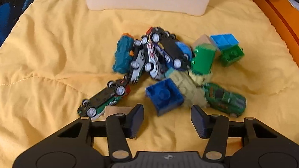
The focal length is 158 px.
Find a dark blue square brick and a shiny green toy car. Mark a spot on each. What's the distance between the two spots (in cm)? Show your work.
Dark blue square brick: pixel (165, 97), depth ~ 16.8 cm
Shiny green toy car: pixel (225, 99), depth ~ 17.9 cm
Offset in the image plane ~ 7.2 cm
Depth offset = 17.9 - 16.8 = 1.1 cm
Distance = sqrt(offset in the image plane**2 + depth offset**2) = sqrt(7.2**2 + 1.1**2) = 7.3 cm
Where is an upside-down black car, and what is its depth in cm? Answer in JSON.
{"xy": [103, 102], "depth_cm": 15.6}
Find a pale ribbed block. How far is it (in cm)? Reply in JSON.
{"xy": [189, 89], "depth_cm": 18.0}
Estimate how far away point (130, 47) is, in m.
0.201
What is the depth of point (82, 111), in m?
0.151
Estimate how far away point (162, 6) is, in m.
0.278
